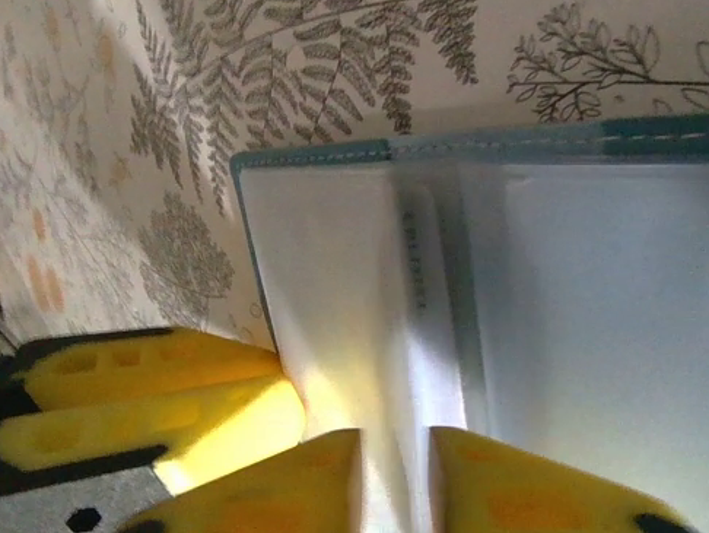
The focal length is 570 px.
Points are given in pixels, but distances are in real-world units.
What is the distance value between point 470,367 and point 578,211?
3.6 cm

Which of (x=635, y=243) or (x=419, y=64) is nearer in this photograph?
(x=635, y=243)

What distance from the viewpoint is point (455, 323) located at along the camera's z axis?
10.1 cm

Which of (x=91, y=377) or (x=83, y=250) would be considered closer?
(x=91, y=377)

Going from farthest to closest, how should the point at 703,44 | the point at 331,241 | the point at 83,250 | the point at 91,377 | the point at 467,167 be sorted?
the point at 83,250, the point at 91,377, the point at 331,241, the point at 467,167, the point at 703,44

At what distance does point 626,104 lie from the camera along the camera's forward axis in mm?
77

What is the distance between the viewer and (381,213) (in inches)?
4.11

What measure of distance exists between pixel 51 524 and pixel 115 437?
19mm

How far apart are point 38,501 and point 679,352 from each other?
0.365ft

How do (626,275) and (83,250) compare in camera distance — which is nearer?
(626,275)

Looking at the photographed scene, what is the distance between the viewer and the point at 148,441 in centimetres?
12.1

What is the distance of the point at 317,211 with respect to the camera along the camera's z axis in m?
0.120

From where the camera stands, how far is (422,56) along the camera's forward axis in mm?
102

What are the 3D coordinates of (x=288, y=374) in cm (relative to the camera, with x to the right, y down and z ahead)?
(-1.7, 2.8, 15.4)

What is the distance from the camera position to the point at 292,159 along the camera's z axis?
0.138 meters

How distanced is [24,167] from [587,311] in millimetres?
345

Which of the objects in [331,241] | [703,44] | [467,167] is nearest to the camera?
[703,44]

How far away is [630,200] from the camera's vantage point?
0.238ft

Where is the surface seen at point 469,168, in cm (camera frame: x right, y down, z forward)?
(1.9, -1.6, 9.2)

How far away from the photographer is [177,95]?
0.177m

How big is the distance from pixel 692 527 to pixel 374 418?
64mm

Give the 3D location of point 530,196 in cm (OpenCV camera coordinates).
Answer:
(2.6, -1.1, 8.4)

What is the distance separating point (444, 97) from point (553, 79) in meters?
0.022
